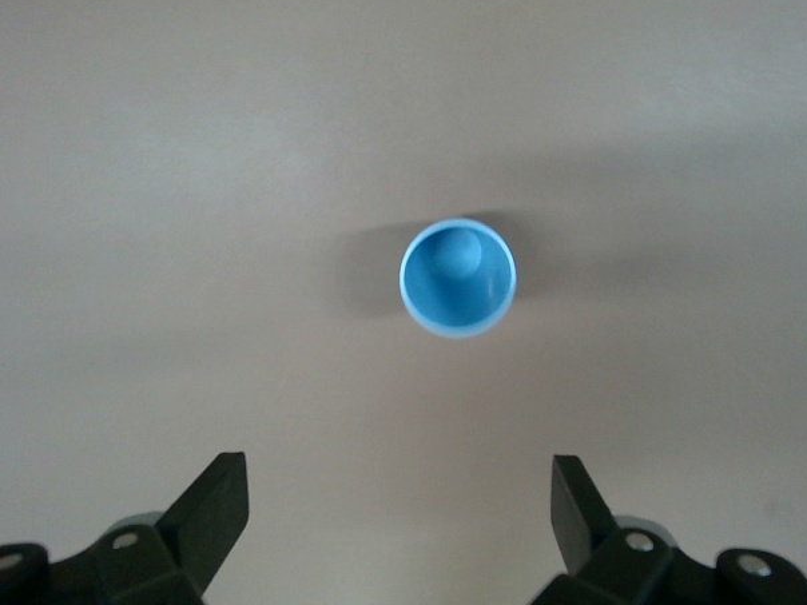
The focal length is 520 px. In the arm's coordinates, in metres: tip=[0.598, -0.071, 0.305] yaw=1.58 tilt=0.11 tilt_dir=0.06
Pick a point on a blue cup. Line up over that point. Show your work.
Blue cup: pixel (458, 270)
Going straight down, the gripper lands at: (418, 292)
Error right in the picture ≈ 0.035 m
Error up in the picture ≈ 0.020 m
Picture right, in the arm's axes = (cos(yaw), sin(yaw)) = (cos(1.58), sin(1.58)) = (-0.009, 1.000)
Picture up, in the arm's axes = (-sin(yaw), cos(yaw)) = (-1.000, -0.009)
Move = error right × picture right + error up × picture up = 0.035 × (-0.009, 1.000) + 0.020 × (-1.000, -0.009) = (-0.020, 0.035) m
Target = tip + move = (0.598, -0.071) + (-0.020, 0.035) = (0.578, -0.036) m
Distance to move = √((-0.020)² + 0.035²) = 0.040 m
Lined up already (within 0.02 m)? 0.040 ≥ 0.02, so no
